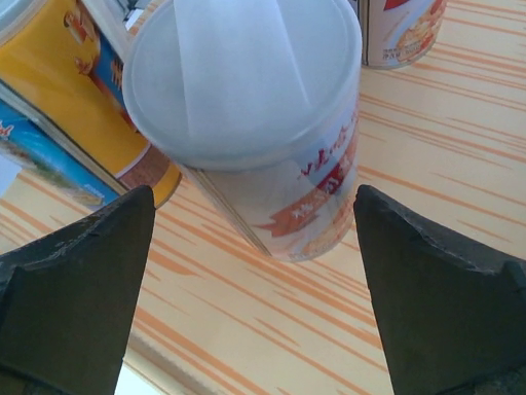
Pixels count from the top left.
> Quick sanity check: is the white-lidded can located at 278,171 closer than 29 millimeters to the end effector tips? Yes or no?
no
